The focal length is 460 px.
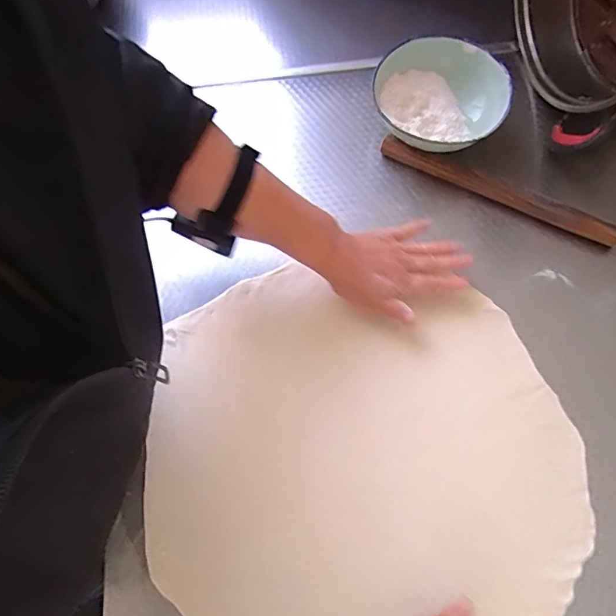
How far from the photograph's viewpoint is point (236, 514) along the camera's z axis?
472 mm

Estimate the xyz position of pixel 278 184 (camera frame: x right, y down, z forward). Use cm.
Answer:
(-2.8, -11.6, 43.9)

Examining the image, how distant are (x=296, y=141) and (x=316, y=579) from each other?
50.2 cm

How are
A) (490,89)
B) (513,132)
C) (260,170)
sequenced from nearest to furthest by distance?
(260,170) < (490,89) < (513,132)

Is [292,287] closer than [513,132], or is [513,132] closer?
[292,287]

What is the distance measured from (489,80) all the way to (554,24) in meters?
0.23

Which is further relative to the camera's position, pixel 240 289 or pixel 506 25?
pixel 506 25

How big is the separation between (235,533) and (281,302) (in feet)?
0.80

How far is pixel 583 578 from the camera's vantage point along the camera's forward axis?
411 mm

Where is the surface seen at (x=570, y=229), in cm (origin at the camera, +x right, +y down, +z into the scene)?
(29.7, -8.8, 51.7)

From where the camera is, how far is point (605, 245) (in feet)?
1.67

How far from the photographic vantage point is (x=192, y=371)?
1.691 ft

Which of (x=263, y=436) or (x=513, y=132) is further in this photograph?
(x=513, y=132)

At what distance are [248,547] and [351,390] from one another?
0.19 m

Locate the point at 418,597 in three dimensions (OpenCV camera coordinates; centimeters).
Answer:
(10.3, 27.0, 42.4)

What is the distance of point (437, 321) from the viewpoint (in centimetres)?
48.6

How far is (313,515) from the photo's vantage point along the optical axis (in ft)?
1.55

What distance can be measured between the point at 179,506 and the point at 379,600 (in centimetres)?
21.3

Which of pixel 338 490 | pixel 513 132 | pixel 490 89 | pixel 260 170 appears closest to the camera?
pixel 260 170

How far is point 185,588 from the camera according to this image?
0.43 meters

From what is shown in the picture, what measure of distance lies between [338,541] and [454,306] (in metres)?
0.27

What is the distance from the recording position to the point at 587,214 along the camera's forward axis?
1.654 ft

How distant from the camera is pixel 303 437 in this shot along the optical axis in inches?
19.78
